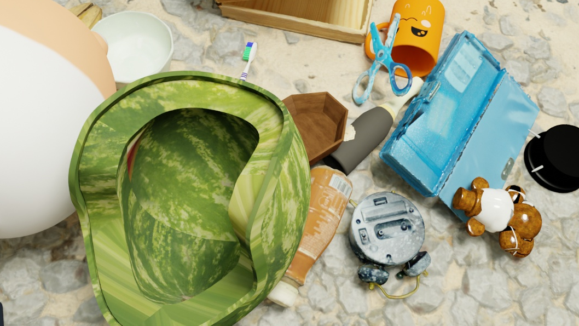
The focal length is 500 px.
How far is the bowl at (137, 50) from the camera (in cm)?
68.7
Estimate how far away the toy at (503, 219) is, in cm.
61.7
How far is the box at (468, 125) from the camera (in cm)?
67.1
